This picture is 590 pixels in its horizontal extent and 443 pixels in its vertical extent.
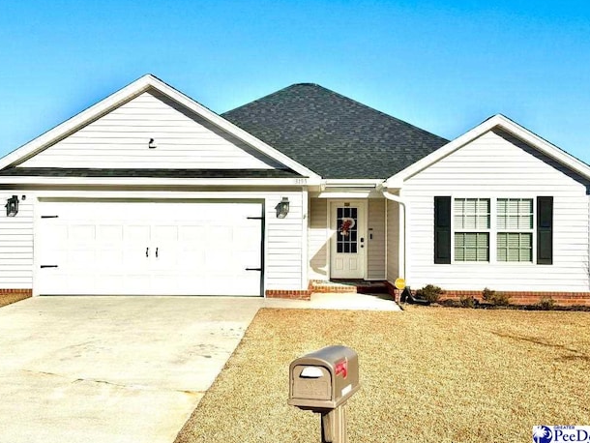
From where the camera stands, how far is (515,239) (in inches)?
516

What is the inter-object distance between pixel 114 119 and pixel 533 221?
1006 cm

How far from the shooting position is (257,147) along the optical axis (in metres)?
13.2

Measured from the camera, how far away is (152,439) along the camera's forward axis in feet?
15.8

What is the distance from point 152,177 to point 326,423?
10.8m

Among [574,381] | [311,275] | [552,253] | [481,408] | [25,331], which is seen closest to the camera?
[481,408]

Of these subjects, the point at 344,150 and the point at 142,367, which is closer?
the point at 142,367

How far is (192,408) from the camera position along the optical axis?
5587mm

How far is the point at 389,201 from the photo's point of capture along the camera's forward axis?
1550 centimetres

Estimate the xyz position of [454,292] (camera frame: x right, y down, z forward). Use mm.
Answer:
(3672, 1640, 13129)

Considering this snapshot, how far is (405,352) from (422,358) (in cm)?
37

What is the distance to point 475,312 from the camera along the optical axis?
12.0 meters

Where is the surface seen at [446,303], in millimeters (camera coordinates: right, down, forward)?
(3393, 1832, 12755)

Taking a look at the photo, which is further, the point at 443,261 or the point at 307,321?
the point at 443,261

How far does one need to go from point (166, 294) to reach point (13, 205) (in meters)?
4.08

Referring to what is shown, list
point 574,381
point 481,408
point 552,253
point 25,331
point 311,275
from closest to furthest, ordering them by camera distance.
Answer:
point 481,408 → point 574,381 → point 25,331 → point 552,253 → point 311,275

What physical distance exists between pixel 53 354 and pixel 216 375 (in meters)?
2.59

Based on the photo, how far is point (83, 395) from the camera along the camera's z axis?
6.01 m

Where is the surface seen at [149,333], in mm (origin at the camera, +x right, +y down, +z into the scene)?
(-2387, 1831, 9333)

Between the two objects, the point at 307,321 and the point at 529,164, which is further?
the point at 529,164

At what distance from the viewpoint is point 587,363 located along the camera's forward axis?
299 inches

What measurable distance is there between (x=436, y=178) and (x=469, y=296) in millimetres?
2822

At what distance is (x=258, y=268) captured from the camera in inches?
523
